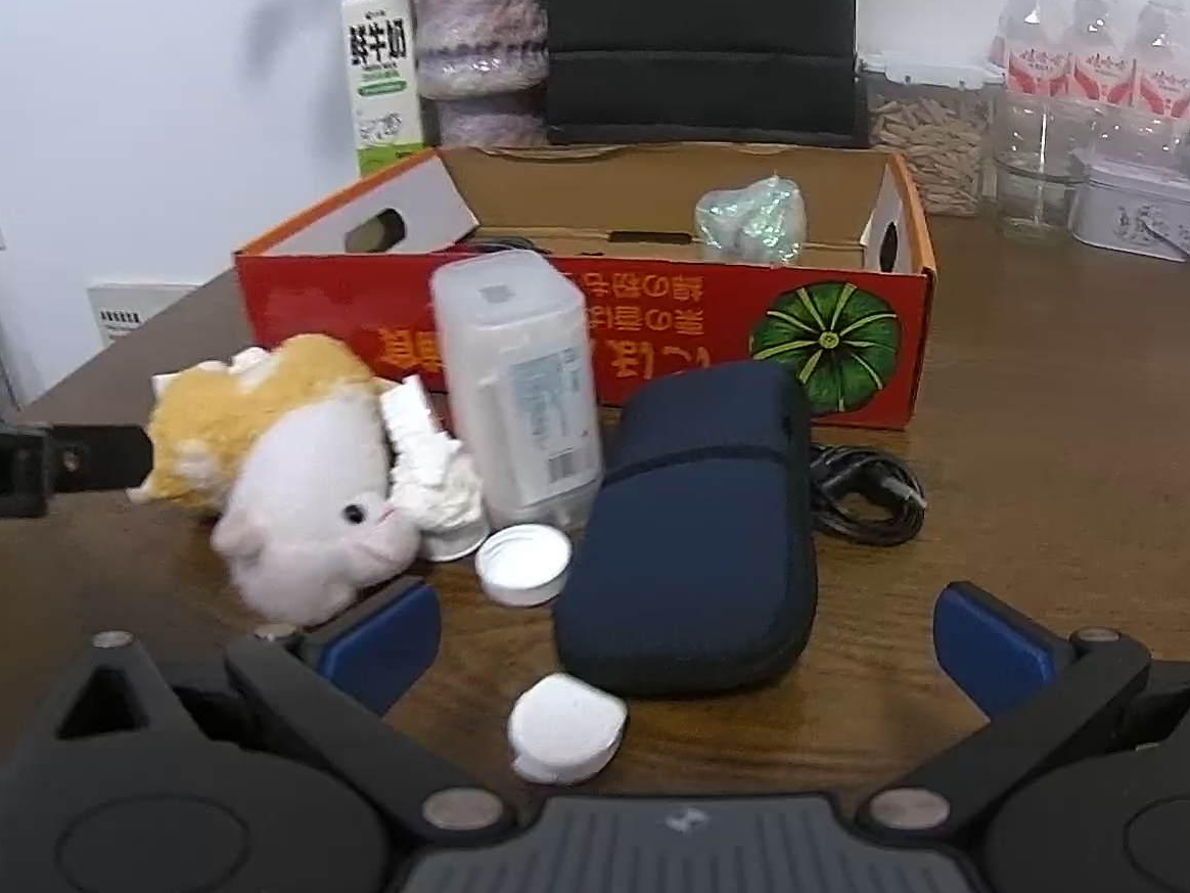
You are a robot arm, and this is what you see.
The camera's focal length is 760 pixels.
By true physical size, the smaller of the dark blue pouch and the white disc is the white disc.
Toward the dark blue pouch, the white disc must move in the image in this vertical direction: up.
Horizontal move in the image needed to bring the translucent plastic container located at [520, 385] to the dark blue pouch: right.
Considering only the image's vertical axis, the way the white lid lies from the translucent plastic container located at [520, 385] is down.
